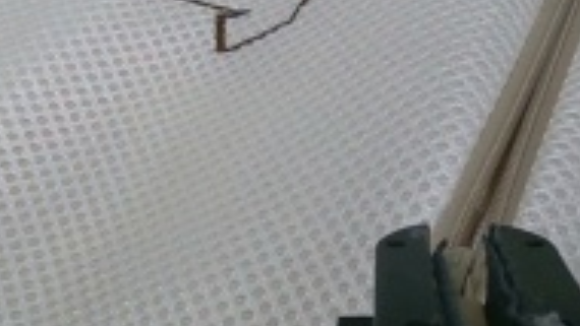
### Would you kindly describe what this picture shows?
A dark gripper is seen at the bottom right over a white mesh fabric, with a beige strip running up the right side and part of a brown line design at the top.

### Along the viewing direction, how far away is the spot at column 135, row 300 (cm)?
16.4

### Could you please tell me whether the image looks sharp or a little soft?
The image looks a little soft and lacks fine detail.

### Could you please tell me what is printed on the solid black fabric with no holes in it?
The fabric is actually white mesh with many small holes, and part of a brown line design is visible on it.

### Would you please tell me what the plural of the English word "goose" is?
The plural of "goose" is "geese".

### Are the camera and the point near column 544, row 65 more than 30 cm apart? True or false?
false

